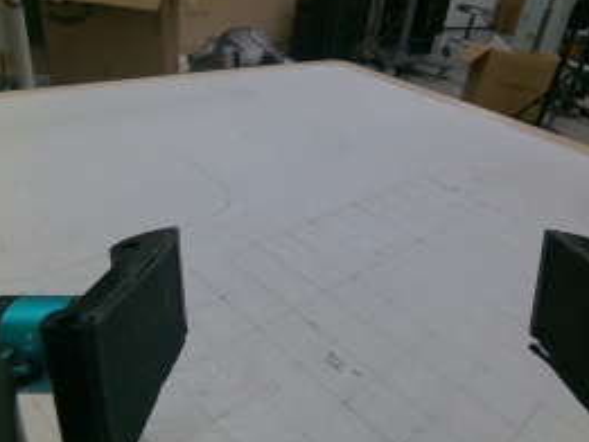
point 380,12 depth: 3.62 meters
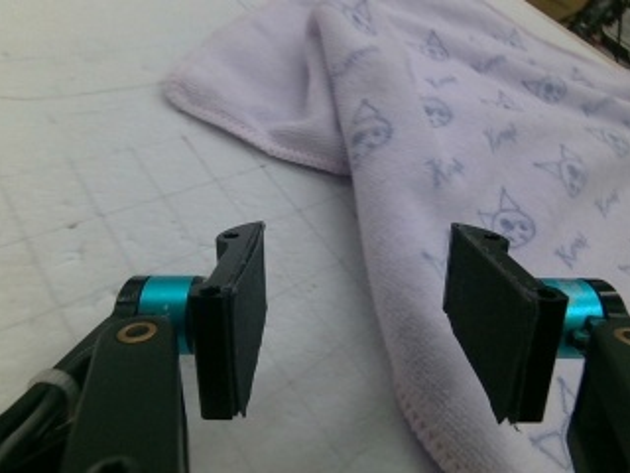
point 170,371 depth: 0.06 meters
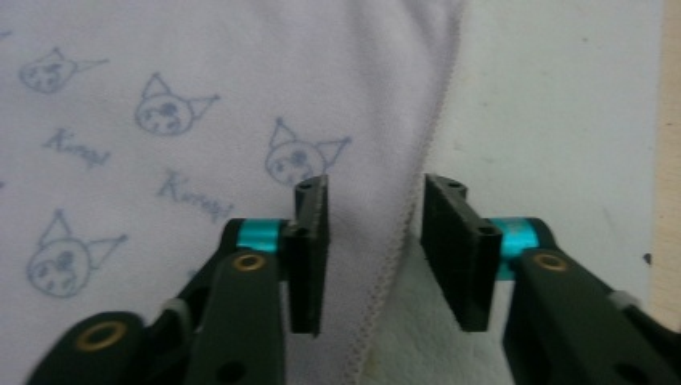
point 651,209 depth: 0.11 meters
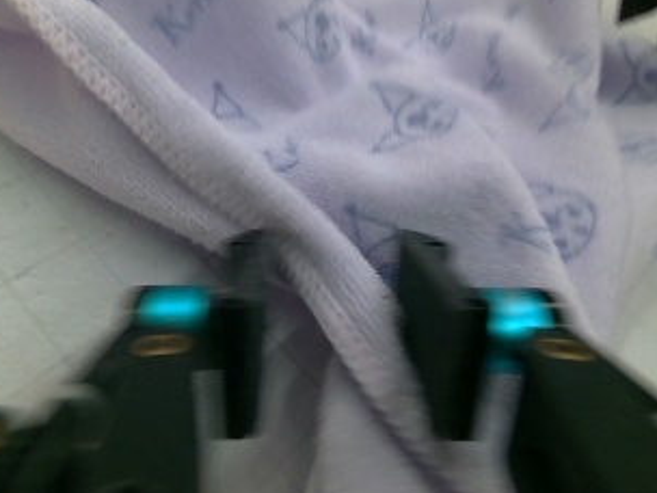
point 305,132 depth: 0.13 meters
